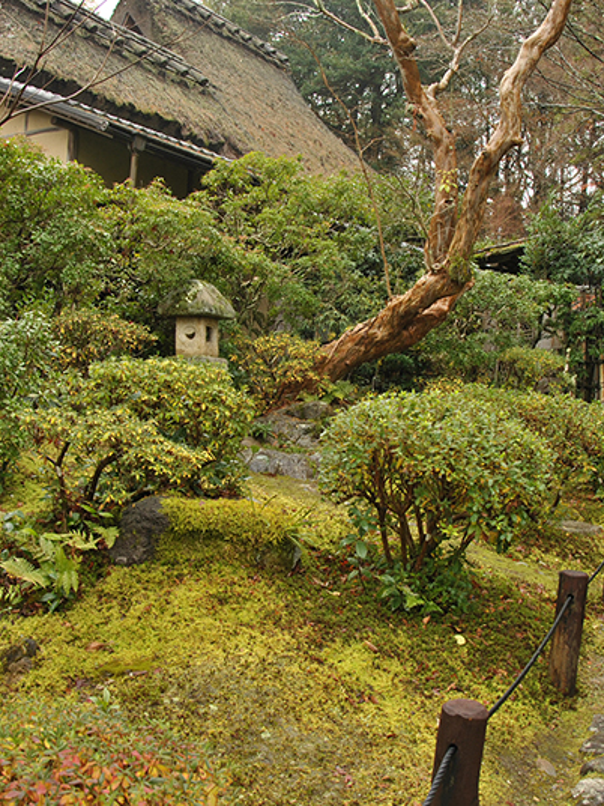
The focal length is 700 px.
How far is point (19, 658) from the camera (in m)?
3.520
